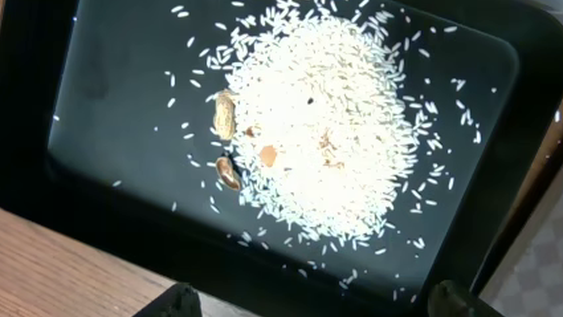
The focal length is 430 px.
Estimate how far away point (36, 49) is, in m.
0.24
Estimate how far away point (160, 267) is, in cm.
23.4
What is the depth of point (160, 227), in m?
0.27
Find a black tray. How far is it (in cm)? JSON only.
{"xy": [52, 161], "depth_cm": 27.4}
